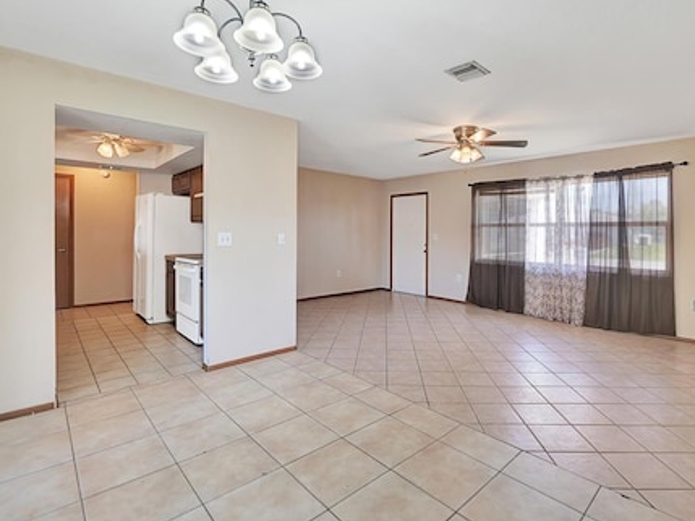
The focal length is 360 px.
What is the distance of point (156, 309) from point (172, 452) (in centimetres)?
319

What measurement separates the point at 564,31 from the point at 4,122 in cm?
345

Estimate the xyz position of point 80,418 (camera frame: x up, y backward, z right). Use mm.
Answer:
(-1007, -2588, -1720)

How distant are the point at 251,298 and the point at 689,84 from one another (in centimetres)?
398

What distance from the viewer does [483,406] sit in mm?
2576

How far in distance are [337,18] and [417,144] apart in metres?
2.78

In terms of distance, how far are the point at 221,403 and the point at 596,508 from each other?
230cm

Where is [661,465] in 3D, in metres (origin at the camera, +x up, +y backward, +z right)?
(-1.08, -1.87, 1.69)

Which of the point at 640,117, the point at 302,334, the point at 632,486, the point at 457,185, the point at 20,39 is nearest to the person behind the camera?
the point at 632,486

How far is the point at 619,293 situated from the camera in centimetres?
426

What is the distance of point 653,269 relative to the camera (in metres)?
3.99

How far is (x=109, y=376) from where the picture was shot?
10.7 ft

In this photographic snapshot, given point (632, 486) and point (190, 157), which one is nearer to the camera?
point (632, 486)

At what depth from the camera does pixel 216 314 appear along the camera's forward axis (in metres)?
3.31

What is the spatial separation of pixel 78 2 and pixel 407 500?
2908mm

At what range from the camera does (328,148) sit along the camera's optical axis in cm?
471

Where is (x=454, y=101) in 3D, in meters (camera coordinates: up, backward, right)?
(1.36, -2.87, 0.92)

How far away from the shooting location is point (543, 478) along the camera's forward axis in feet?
5.98

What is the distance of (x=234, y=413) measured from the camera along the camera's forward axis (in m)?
2.60

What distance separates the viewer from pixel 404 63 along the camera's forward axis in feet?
7.45

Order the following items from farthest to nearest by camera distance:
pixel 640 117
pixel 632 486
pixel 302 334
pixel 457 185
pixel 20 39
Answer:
1. pixel 457 185
2. pixel 302 334
3. pixel 640 117
4. pixel 20 39
5. pixel 632 486

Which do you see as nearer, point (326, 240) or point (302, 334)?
point (302, 334)
